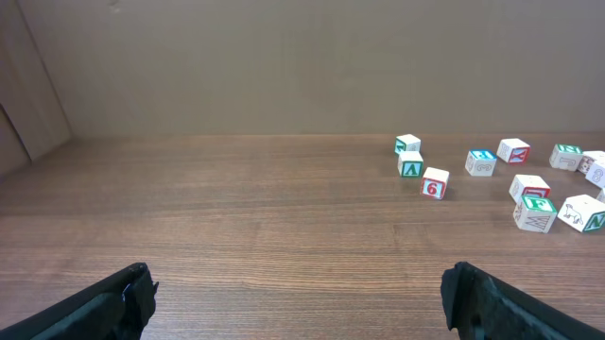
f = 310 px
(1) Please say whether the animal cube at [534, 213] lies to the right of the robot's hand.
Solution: yes
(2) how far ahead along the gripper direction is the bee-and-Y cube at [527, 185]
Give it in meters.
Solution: 0.270m
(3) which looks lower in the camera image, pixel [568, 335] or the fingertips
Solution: pixel [568, 335]
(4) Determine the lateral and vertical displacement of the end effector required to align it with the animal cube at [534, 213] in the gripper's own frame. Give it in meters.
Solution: right: 0.263m / down: 0.124m
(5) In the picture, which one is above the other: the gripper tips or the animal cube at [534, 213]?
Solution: the animal cube at [534, 213]
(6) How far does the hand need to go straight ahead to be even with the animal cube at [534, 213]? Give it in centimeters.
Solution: 21.9cm
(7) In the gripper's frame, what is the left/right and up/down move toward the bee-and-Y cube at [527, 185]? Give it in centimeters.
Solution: right: 28.6cm / down: 11.5cm
